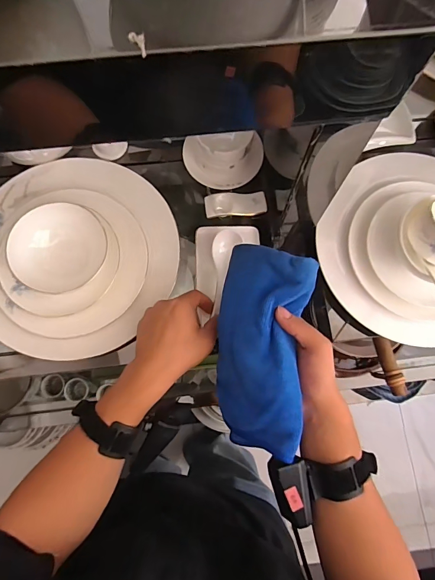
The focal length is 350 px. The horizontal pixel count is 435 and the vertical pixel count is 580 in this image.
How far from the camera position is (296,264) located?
337 millimetres

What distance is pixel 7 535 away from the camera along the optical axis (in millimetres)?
316

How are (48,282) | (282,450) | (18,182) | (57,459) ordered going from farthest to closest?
(18,182), (48,282), (57,459), (282,450)

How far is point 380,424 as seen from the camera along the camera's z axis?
1.483 metres

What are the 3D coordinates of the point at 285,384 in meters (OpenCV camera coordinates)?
(0.063, 0.087, 0.324)

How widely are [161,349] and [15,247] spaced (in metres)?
0.209

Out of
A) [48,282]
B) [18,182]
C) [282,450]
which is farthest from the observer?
[18,182]

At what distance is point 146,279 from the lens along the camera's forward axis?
452mm

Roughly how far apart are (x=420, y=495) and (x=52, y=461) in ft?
5.047

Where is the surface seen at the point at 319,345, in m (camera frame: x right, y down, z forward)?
(0.099, 0.054, 0.340)

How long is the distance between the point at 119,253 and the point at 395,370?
0.472 metres

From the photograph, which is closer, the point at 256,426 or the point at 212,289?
the point at 256,426

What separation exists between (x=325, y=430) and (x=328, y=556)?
127mm

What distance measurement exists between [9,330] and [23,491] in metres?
0.183

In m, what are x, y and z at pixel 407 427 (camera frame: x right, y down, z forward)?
(0.762, 0.551, 1.403)

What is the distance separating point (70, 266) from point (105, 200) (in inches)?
4.48

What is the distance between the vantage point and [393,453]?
1.456 metres

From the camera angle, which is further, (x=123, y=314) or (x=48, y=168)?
(x=48, y=168)

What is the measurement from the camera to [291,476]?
33.8 cm

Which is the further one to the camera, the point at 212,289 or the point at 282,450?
the point at 212,289

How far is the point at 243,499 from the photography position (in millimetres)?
563

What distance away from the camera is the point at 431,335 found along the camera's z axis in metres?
0.476

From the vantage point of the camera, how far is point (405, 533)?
1428mm
